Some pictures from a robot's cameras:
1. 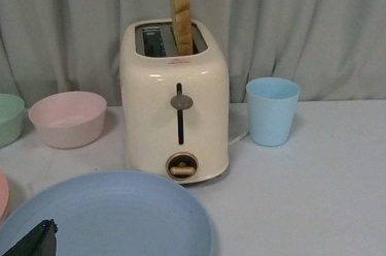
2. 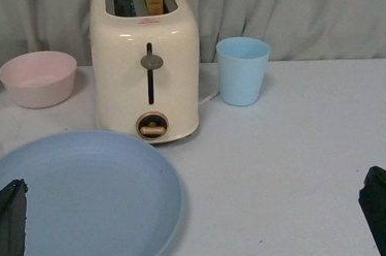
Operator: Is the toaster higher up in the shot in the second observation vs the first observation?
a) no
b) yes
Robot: b)
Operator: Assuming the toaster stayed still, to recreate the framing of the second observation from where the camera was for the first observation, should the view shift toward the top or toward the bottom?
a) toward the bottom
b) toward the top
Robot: a)
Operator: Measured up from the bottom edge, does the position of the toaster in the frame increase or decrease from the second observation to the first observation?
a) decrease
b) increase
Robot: a)
